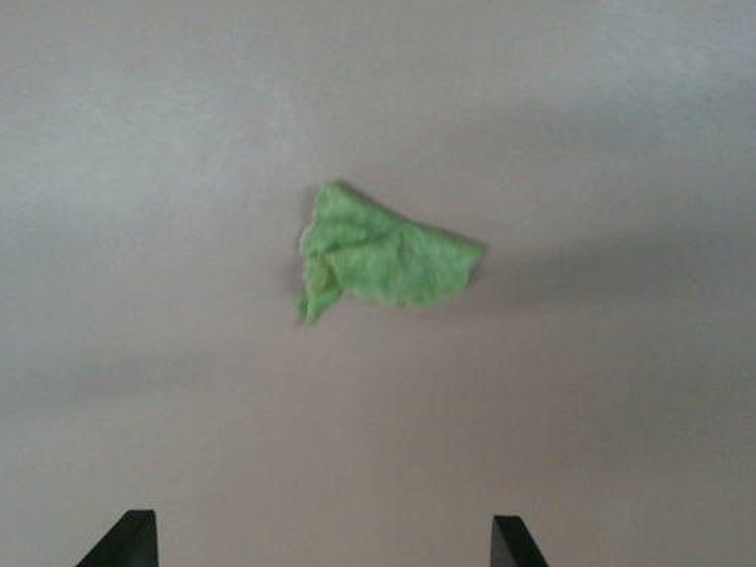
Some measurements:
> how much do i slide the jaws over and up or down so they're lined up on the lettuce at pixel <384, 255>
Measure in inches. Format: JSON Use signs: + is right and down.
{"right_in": 1.0, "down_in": -3.6}
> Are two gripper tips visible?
Yes, at the bottom edge.
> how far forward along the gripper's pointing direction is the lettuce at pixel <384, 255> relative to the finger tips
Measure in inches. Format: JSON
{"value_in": 8.7}
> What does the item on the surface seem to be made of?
It seems to be a piece of leafy vegetable, like lettuce.
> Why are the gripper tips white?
The gripper tips aren't white; they look black.
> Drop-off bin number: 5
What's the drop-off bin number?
Bin 5.
